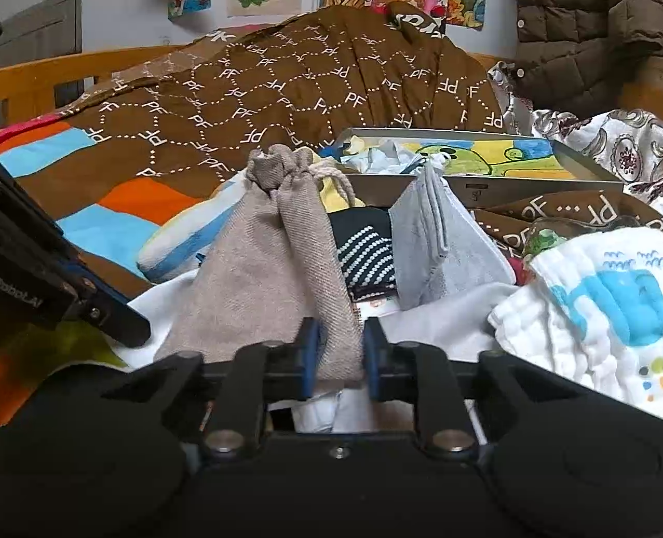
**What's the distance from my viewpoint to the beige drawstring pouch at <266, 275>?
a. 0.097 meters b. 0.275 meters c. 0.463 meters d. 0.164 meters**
d. 0.164 meters

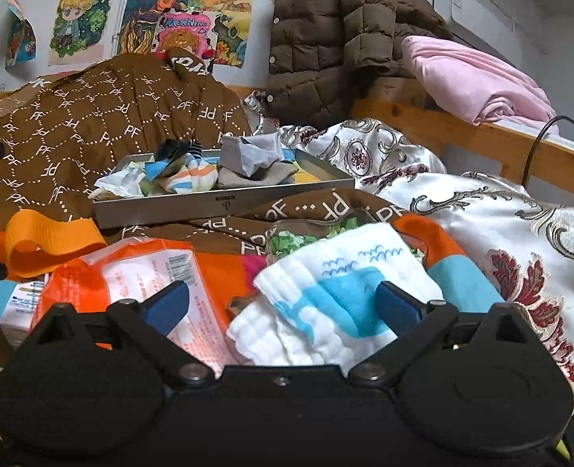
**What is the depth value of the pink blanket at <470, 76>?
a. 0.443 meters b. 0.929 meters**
a. 0.443 meters

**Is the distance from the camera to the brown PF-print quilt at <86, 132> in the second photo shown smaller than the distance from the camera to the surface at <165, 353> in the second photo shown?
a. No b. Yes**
a. No

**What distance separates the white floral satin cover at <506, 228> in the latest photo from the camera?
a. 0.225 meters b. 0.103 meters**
a. 0.225 meters

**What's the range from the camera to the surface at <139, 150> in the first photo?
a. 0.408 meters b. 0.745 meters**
a. 0.408 meters

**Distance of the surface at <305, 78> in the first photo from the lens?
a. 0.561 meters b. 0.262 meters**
a. 0.561 meters

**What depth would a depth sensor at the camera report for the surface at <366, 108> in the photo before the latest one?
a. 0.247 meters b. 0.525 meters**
b. 0.525 meters

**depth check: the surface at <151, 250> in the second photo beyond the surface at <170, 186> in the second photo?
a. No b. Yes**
a. No

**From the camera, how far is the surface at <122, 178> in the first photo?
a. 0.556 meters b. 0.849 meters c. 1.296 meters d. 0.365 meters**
d. 0.365 meters

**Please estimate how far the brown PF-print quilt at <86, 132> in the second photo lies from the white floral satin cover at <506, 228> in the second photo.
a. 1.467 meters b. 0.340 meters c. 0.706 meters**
c. 0.706 meters

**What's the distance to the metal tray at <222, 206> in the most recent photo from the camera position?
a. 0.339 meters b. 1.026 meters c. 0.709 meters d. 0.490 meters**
a. 0.339 meters

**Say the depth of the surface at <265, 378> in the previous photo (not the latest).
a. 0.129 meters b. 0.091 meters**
b. 0.091 meters

